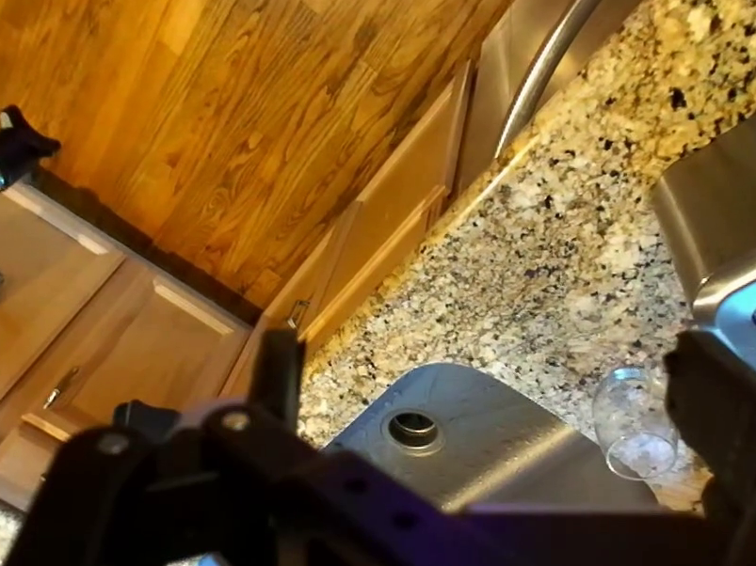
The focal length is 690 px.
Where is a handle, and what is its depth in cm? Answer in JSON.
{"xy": [68, 377], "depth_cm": 154.2}
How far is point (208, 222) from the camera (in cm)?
193.7
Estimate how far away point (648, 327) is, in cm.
73.8
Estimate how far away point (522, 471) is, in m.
1.212
